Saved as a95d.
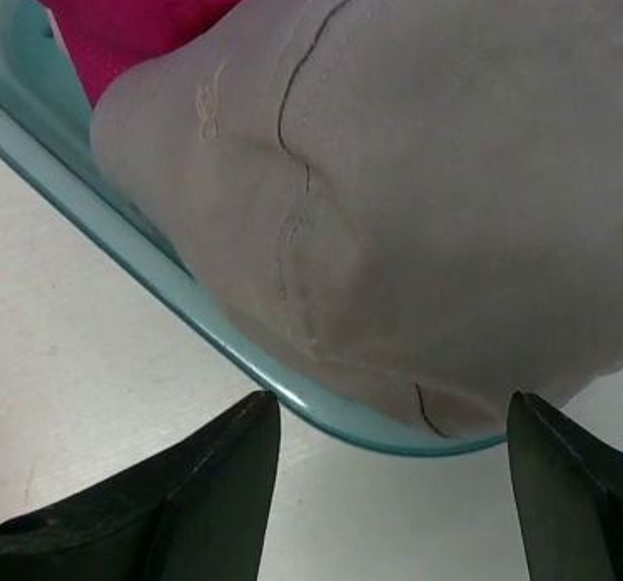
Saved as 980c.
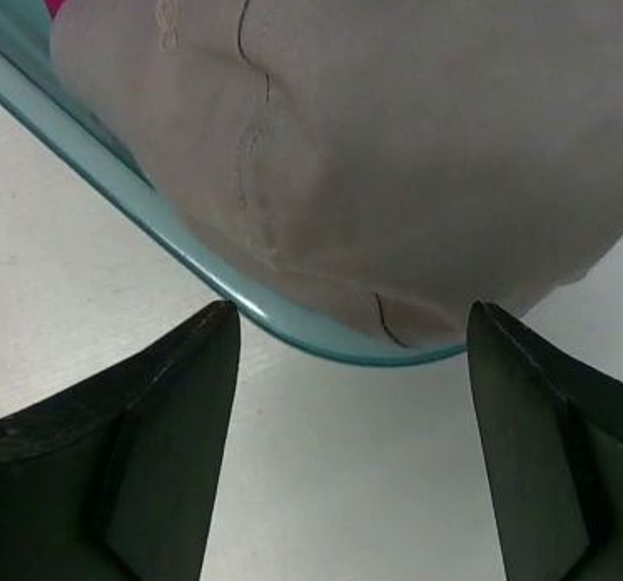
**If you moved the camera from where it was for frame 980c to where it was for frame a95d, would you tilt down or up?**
Up

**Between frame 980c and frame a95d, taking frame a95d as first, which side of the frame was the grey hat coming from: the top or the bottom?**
The bottom

